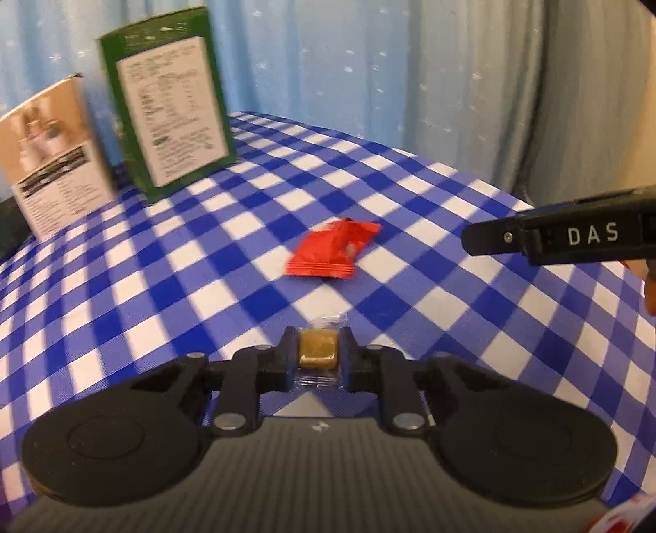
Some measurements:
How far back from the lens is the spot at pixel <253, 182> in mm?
311

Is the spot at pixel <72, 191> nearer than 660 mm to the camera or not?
yes

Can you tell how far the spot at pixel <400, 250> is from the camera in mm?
224

